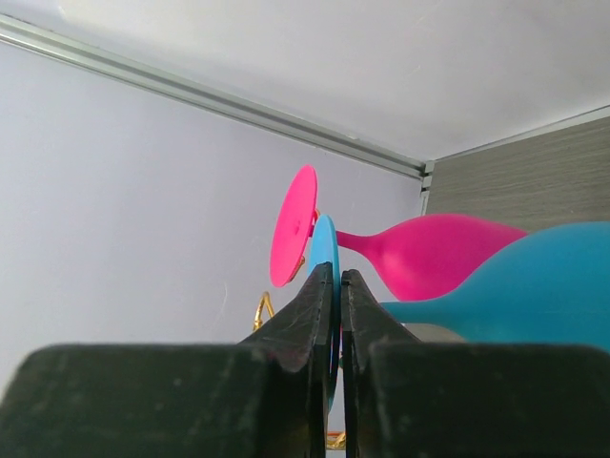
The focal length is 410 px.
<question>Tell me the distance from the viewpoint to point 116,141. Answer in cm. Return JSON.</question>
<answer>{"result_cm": 64.3}</answer>
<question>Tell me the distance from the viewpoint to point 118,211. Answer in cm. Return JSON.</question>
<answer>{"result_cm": 64.2}</answer>
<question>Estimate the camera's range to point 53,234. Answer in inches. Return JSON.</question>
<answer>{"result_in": 24.2}</answer>
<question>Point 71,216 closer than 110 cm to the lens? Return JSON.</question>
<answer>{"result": true}</answer>
